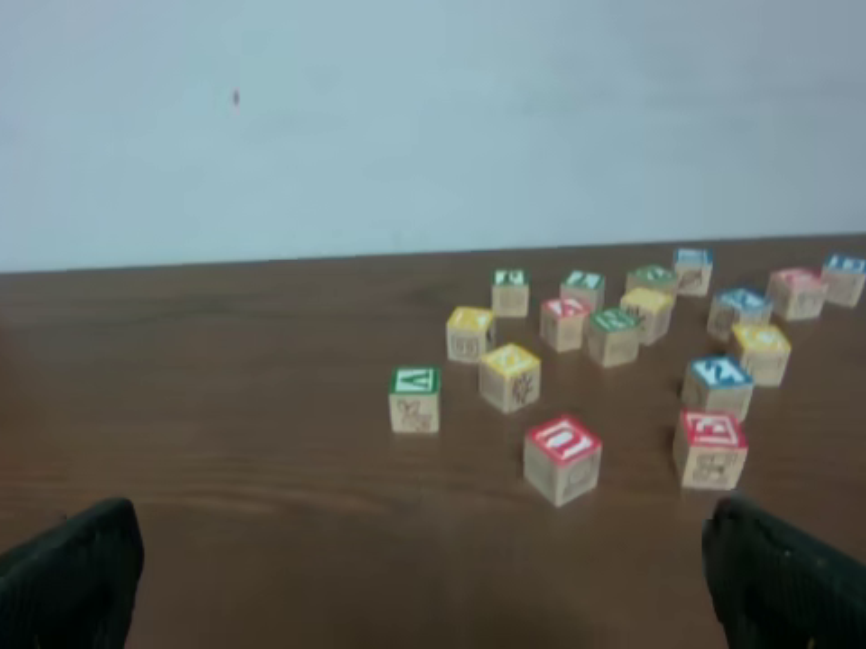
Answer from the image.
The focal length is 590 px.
Is the bare-wood cube near (563, 449) to the left or right of the green block near (415, 379) in the image?
right
If the robot picked up the red-lettered cube near (708, 435), would it need to carry it left or right to reach the green block near (415, 379)?
left
Quick check: is the bare-wood cube near (563, 449) more than 25 millimetres wide?
yes
